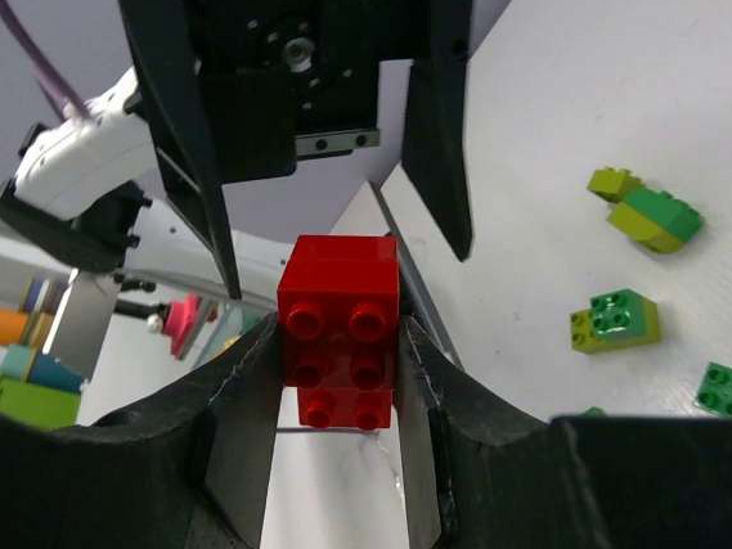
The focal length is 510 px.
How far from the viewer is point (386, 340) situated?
13.8 centimetres

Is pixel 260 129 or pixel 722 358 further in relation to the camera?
pixel 722 358

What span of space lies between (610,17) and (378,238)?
0.511m

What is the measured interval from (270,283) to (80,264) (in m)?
0.188

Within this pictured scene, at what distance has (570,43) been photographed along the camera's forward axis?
0.559m

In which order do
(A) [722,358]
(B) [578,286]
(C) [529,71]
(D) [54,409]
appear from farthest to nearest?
(D) [54,409] > (C) [529,71] > (B) [578,286] > (A) [722,358]

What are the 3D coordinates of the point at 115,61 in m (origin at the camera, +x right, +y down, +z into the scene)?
(-0.344, -0.293, 0.673)

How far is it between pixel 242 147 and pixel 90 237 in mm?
320

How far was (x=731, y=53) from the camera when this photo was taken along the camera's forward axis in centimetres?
39.9

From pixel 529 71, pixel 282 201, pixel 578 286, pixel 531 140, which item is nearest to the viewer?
pixel 578 286

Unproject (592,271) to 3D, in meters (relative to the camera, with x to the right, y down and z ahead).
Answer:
(0.199, -0.002, 0.446)

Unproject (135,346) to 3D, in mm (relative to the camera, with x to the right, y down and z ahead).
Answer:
(-885, 276, 1927)

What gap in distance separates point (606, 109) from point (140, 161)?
427 millimetres

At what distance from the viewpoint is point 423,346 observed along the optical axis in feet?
0.371

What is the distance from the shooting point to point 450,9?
0.615ft

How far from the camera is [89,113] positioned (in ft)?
1.189

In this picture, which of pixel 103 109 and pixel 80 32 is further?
pixel 80 32

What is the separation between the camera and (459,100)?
0.195m

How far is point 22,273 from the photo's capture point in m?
2.675

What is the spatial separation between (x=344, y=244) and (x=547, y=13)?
0.602 m

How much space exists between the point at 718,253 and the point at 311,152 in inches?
12.11

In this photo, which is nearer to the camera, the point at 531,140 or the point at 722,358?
the point at 722,358

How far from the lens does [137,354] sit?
1.864 metres
